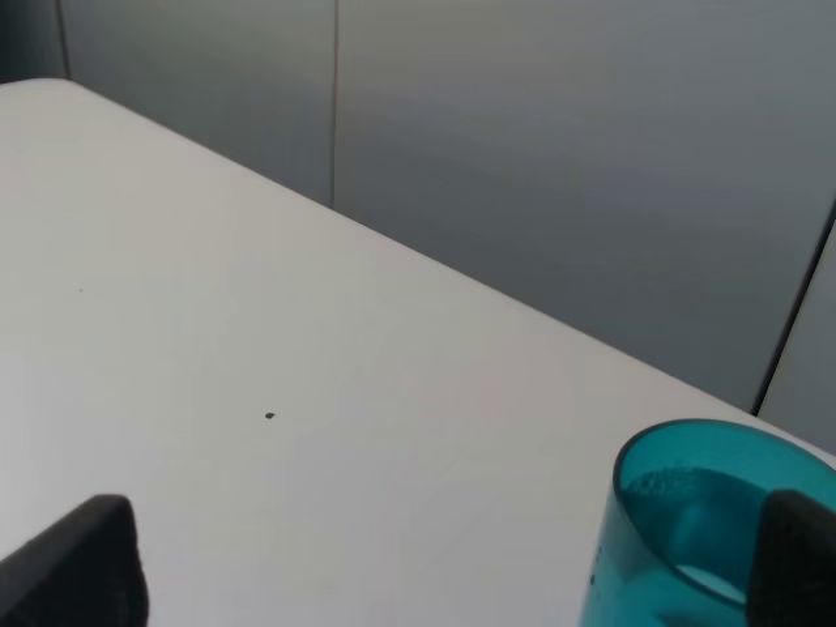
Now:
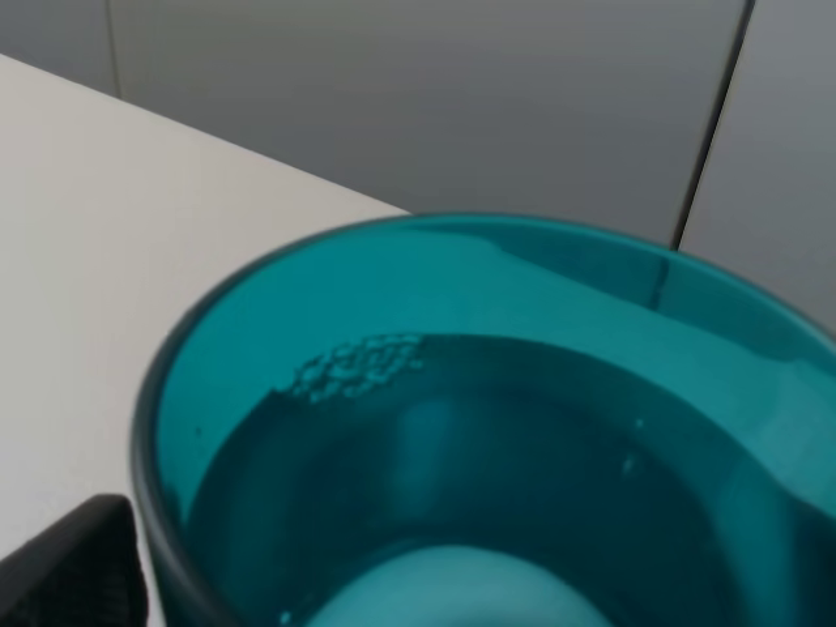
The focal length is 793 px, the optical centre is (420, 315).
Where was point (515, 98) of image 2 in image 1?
[656, 239]
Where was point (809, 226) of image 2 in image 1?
out of view
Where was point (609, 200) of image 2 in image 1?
[726, 320]
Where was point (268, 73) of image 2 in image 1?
[460, 200]
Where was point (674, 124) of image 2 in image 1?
[781, 272]
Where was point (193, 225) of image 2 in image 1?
[448, 337]
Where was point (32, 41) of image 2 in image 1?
[271, 155]
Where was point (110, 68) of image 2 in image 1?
[333, 182]
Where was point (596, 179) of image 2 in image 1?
[716, 304]
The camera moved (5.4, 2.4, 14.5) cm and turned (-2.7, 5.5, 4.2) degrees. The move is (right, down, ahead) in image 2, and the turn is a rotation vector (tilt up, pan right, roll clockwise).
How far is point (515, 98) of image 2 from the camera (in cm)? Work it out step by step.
Same point in image 1: (656, 239)
Lens distortion: small
Without the rotation = (656, 239) rotated by (2.7, -5.5, -4.2) degrees = (569, 189)
Parallax in y = 189 - 98 = 91 px
Pixels from centre = 189 - 315 = -126 px
Depth = (focal length × move down - pixels from centre × move ahead) / parallax = (793 × 2.4 - (-126) × 14.5) / 91 = (1903.2 - (-1827)) / 91 = 3730.2 / 91 = 41.0 cm
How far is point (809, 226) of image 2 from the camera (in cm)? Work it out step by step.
Same point in image 1: out of view, so can't triangulate
Depth ≈ 37.0 cm
